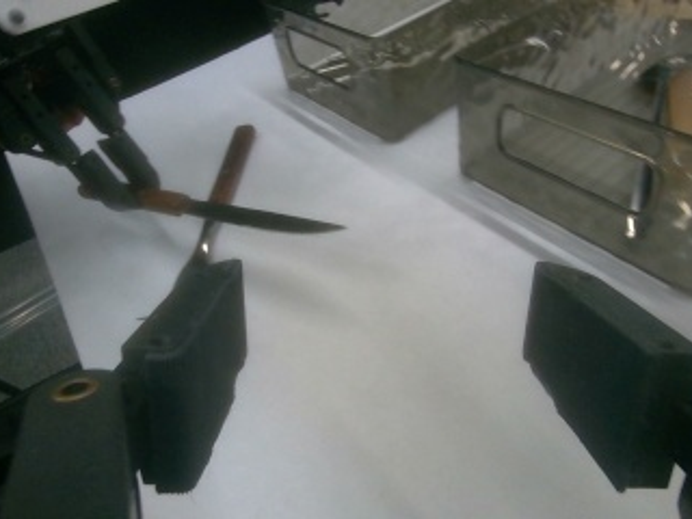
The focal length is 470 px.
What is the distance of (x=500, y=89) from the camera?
0.233 metres

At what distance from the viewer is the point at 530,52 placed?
0.285 m

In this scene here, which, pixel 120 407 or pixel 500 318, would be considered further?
pixel 500 318

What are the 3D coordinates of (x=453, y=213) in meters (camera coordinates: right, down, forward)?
(0.063, -0.027, 0.279)

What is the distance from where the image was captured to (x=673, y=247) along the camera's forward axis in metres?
0.203

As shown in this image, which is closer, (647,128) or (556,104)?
(647,128)

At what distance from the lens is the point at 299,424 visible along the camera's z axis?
0.206 metres

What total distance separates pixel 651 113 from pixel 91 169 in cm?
34.9

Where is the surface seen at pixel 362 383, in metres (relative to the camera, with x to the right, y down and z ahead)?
(0.007, 0.057, 0.214)

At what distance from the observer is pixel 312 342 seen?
23.4 centimetres

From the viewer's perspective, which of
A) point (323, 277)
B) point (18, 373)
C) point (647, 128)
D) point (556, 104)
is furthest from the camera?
point (18, 373)

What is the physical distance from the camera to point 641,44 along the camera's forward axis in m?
0.359

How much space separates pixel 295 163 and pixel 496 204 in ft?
0.479

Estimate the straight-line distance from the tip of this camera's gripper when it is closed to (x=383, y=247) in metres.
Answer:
0.158

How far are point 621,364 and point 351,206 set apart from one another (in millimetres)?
235

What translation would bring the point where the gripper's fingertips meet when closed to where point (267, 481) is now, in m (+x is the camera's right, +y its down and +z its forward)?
(-0.041, 0.084, 0.080)

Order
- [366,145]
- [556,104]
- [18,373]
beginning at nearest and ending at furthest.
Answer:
[556,104]
[366,145]
[18,373]

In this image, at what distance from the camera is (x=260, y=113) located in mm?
401

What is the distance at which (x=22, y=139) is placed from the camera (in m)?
0.244

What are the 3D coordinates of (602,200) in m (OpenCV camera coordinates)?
(0.121, -0.028, 0.221)

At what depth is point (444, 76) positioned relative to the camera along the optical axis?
0.329 metres

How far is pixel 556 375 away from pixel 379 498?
0.383 feet

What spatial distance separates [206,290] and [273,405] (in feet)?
0.472

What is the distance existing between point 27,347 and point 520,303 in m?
1.296

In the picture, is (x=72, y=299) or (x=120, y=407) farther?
(x=72, y=299)

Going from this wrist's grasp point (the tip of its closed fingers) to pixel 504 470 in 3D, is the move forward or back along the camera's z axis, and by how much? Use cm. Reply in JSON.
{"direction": "forward", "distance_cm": 6.7}

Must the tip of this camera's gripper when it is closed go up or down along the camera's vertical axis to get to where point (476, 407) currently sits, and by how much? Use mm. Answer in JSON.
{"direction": "down", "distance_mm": 56}
